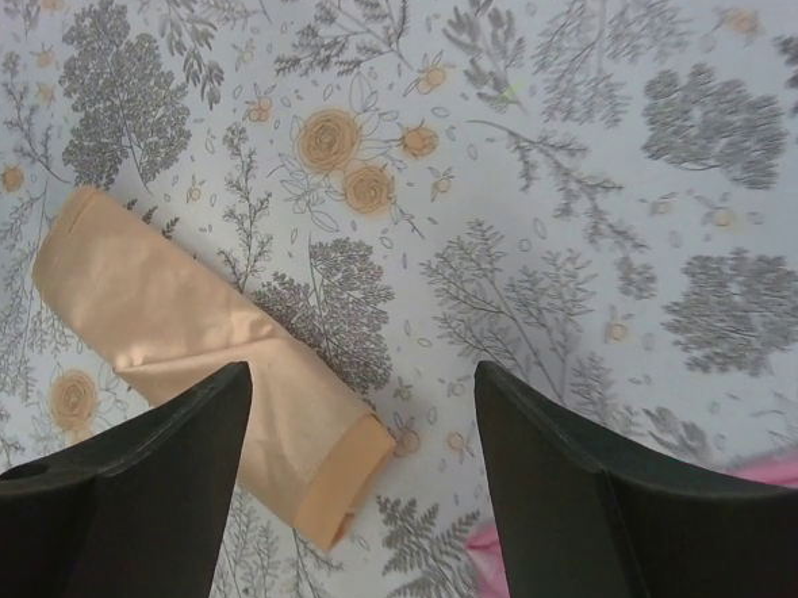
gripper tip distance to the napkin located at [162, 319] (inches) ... 8
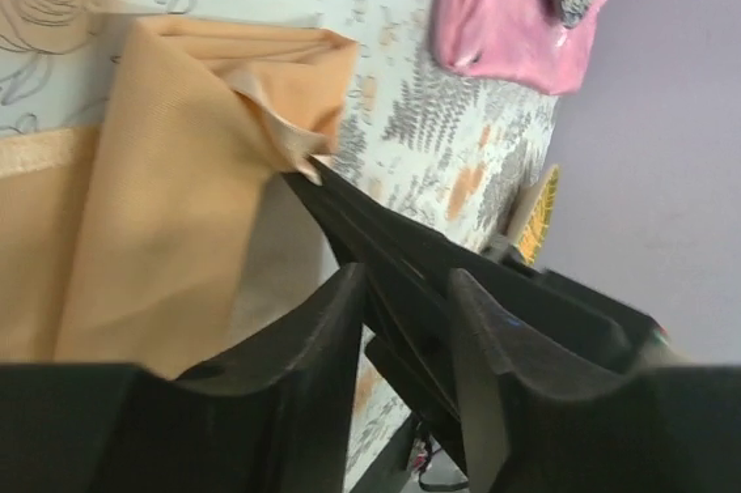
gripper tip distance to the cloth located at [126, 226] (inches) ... 3
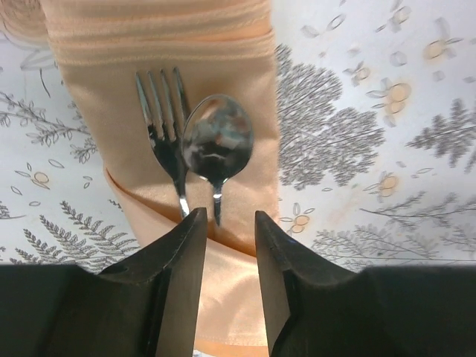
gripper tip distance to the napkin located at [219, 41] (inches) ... 3
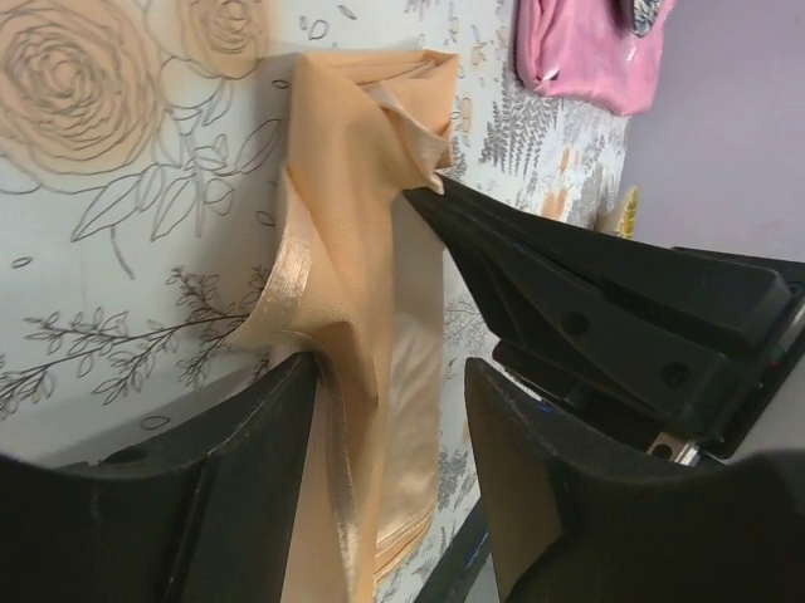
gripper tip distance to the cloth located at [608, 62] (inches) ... 15
